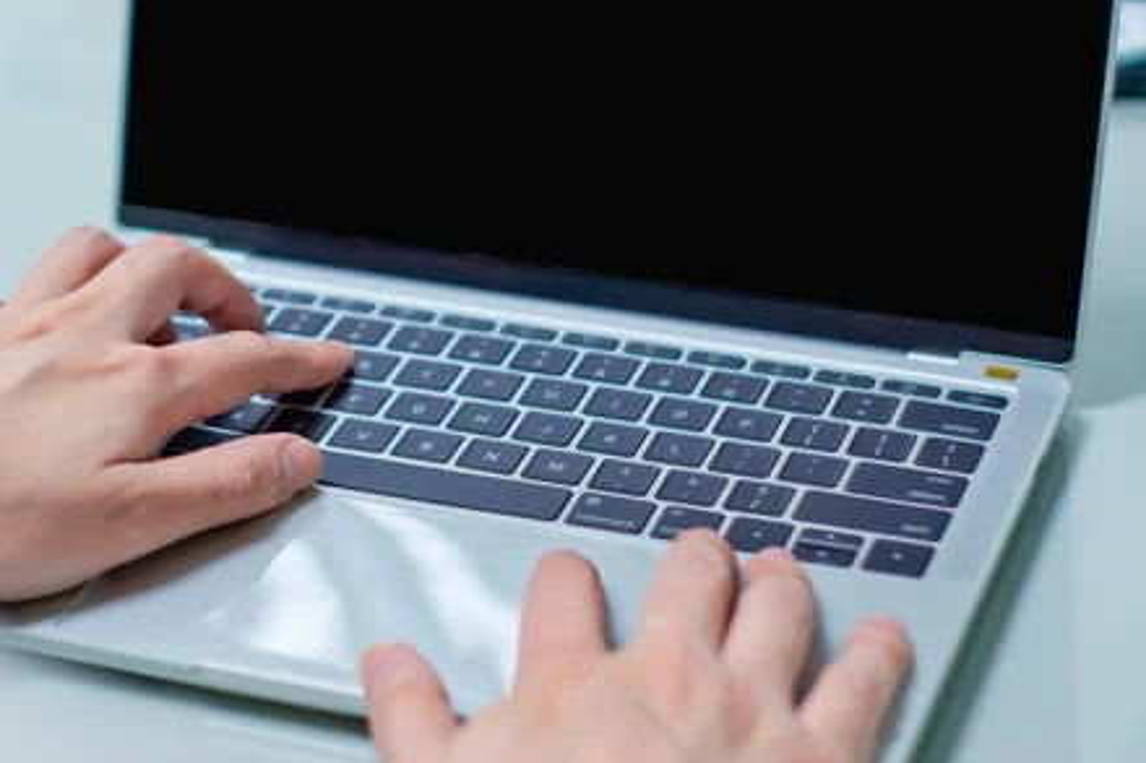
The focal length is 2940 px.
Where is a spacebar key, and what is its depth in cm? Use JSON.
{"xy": [444, 488], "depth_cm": 84.1}
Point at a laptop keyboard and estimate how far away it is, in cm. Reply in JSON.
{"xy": [626, 436], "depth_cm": 86.0}
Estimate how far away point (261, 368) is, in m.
0.882
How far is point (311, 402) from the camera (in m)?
0.897
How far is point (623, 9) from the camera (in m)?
0.939
